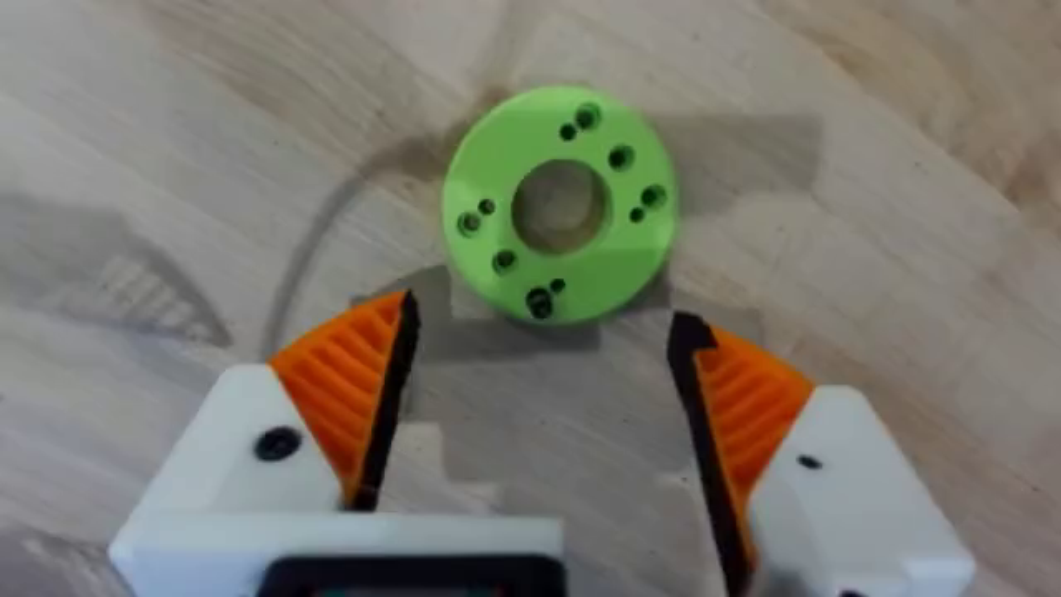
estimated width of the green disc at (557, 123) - 0.086 m
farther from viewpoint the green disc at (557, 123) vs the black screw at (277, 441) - the green disc
